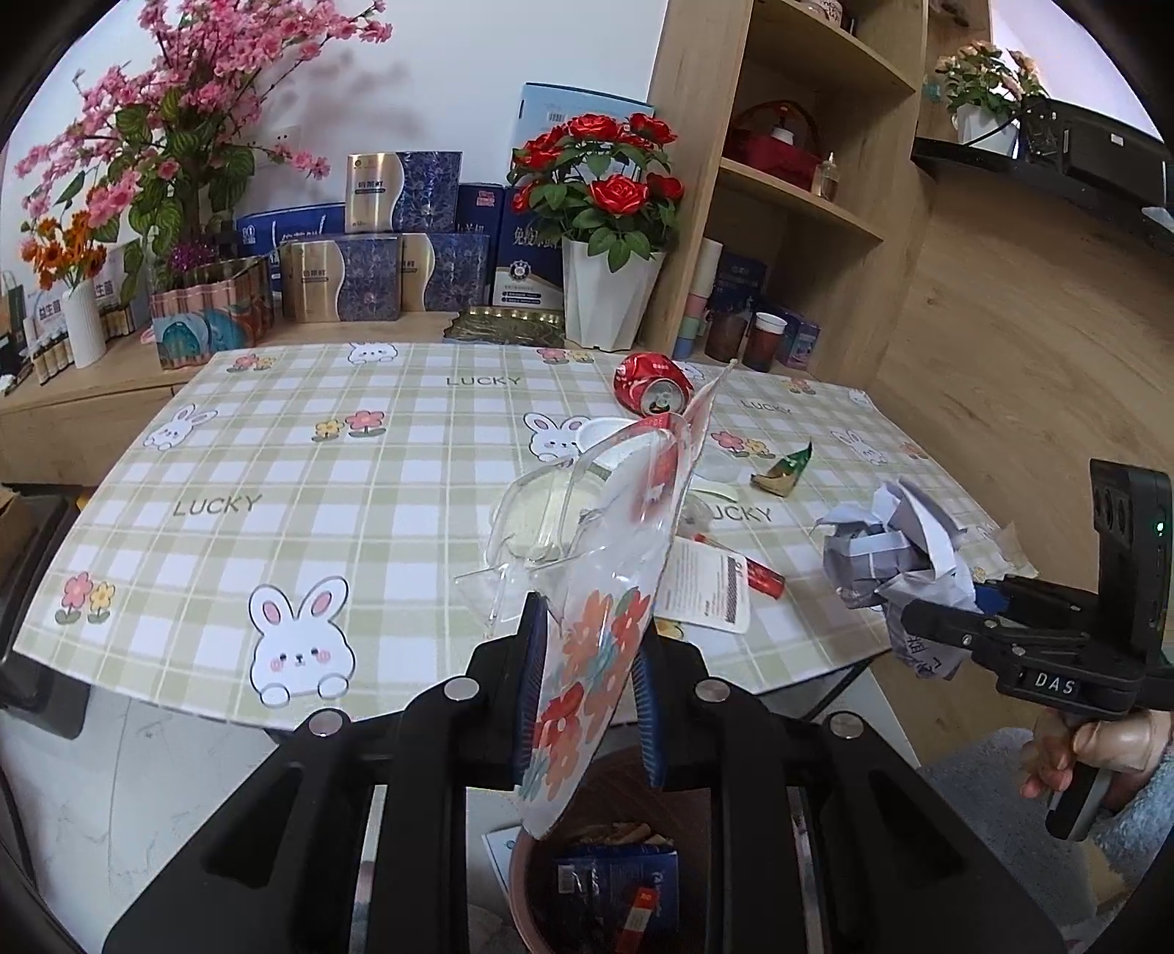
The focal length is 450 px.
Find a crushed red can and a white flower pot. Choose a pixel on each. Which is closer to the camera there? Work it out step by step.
Crushed red can: pixel (650, 385), depth ~ 49.3 cm
White flower pot: pixel (605, 306), depth ~ 69.7 cm
Depths: 49.3 < 69.7
Closer to the camera: crushed red can
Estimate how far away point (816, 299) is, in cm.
87.3
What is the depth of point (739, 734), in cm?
6.5
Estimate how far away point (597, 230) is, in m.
0.567
